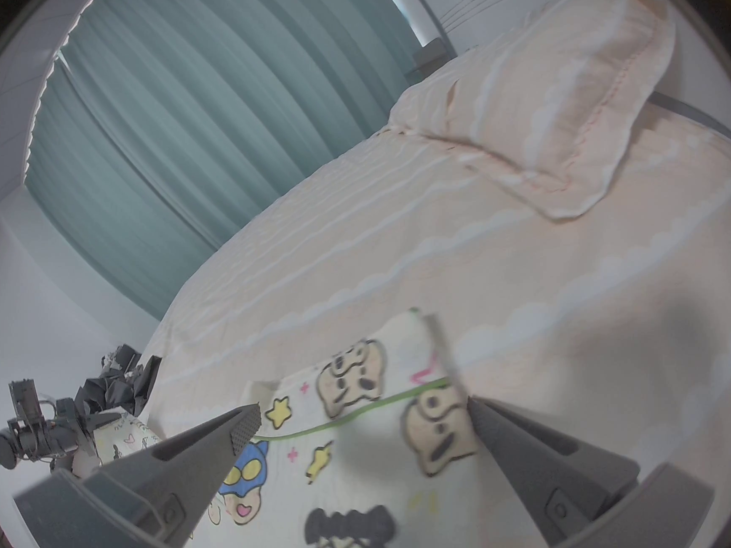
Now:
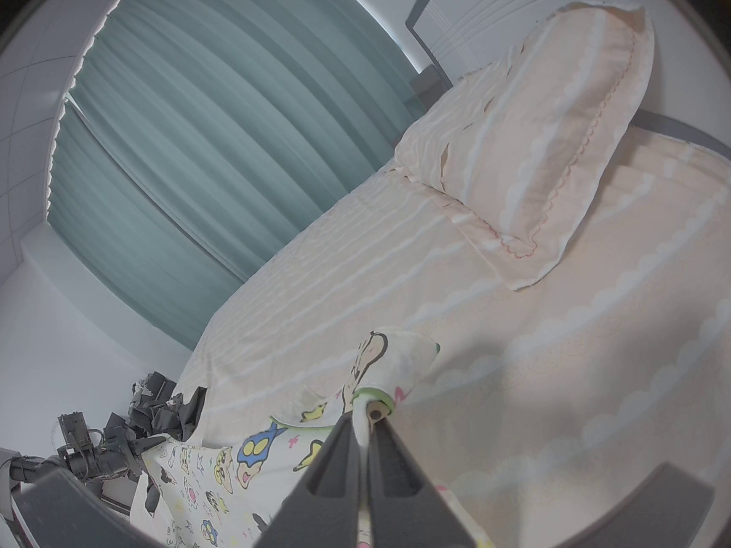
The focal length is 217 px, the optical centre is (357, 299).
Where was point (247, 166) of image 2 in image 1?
[230, 125]
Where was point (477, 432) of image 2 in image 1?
hidden
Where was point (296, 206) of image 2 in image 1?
[279, 170]
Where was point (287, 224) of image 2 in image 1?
[268, 188]
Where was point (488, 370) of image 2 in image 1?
[535, 323]
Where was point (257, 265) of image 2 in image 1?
[232, 232]
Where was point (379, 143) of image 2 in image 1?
[372, 110]
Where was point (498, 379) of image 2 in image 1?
[554, 335]
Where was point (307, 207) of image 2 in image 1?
[290, 171]
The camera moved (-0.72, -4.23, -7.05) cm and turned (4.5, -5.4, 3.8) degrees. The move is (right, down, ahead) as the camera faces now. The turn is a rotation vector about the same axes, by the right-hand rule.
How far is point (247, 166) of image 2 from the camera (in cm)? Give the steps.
In image 1: (230, 125)
Lens distortion: too large to triangulate
Estimated depth ≈ 109.5 cm
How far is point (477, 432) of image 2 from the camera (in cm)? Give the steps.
In image 1: hidden, so can't triangulate
Estimated depth ≈ 12.4 cm
